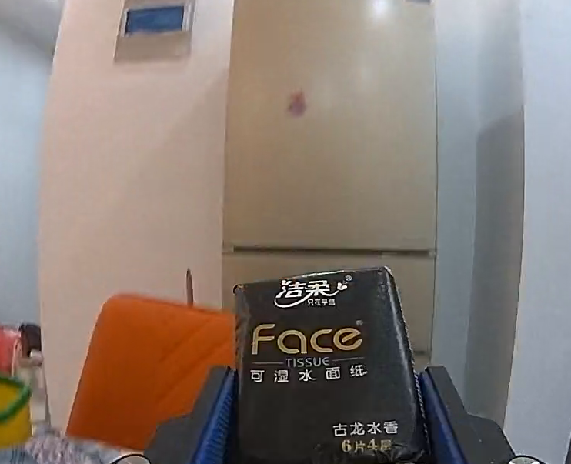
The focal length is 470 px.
What's the camera's distance to the surface at <58, 298>? Looks like 175.4 cm.
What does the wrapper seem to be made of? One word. Plastic
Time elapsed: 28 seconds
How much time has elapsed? 28 seconds have elapsed.
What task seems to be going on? A gripper seems to be holding and moving a small pack.
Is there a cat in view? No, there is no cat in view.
